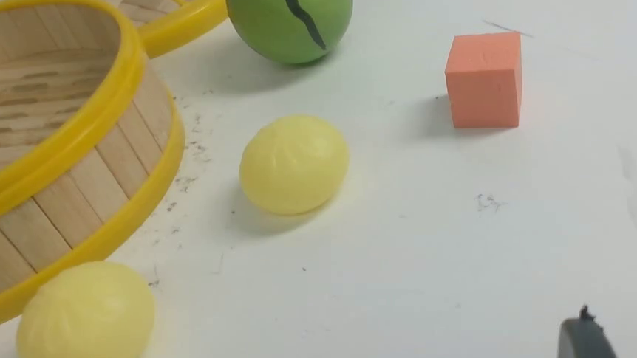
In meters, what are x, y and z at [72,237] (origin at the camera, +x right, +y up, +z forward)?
(-0.118, -0.029, 0.341)

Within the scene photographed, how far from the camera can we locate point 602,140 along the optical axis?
314mm

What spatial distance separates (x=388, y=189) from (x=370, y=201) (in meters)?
0.01

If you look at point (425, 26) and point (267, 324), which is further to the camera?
point (425, 26)

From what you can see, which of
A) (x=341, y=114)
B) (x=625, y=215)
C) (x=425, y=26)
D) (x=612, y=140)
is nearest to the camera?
(x=625, y=215)

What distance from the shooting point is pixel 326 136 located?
0.33 metres

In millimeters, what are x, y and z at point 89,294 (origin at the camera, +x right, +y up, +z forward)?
(-93, -47, 286)

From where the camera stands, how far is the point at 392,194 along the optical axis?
33.2 centimetres

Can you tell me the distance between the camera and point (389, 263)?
29.9 centimetres

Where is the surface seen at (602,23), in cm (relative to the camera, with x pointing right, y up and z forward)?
(16.7, 9.2, 38.5)

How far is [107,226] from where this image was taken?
13.89 inches

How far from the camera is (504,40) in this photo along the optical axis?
33.6 cm

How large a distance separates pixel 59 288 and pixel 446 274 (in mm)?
161

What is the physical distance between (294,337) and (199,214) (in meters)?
0.11

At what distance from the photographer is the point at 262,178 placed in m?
0.32

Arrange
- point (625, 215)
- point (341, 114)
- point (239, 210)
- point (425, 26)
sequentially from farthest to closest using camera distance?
point (425, 26) → point (341, 114) → point (239, 210) → point (625, 215)

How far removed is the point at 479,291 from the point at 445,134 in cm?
10.8

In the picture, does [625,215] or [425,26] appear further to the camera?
[425,26]

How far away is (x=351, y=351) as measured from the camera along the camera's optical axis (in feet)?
0.88

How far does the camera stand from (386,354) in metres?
0.26

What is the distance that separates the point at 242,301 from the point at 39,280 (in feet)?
0.34

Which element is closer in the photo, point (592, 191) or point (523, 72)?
point (592, 191)

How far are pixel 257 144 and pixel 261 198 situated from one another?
0.03m
